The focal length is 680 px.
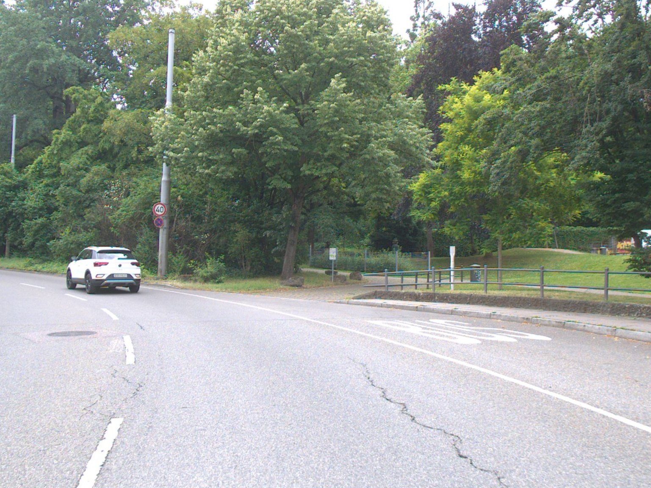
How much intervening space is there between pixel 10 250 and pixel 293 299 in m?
29.9

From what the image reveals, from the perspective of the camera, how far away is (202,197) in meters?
34.5

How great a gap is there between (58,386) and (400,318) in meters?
9.18

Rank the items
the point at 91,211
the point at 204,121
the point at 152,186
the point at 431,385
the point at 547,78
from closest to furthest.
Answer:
1. the point at 431,385
2. the point at 547,78
3. the point at 204,121
4. the point at 152,186
5. the point at 91,211

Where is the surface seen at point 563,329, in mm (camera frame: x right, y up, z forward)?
(4547, -1551, 13208)

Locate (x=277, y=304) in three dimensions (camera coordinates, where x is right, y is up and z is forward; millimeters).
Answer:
(-1370, -1635, 19472)

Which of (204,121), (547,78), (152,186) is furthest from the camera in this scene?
(152,186)

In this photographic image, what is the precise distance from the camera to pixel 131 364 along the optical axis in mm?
9067

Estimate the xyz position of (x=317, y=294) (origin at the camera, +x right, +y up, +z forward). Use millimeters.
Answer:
(-269, -1693, 24086)

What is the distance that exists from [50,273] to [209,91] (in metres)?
15.3

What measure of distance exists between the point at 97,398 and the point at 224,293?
17140 millimetres

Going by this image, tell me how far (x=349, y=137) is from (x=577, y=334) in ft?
47.8

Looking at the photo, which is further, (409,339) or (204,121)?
(204,121)

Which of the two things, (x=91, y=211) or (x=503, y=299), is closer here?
(x=503, y=299)

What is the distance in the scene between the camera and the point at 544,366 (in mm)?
8818

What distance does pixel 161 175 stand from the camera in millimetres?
37012

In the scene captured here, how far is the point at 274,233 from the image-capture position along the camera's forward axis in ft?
103

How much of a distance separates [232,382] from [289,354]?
2157 mm

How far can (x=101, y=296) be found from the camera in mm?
22866

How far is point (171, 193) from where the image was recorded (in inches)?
1195

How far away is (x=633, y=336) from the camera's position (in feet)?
38.4

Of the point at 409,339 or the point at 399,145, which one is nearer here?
the point at 409,339

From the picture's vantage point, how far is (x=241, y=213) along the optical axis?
111 ft
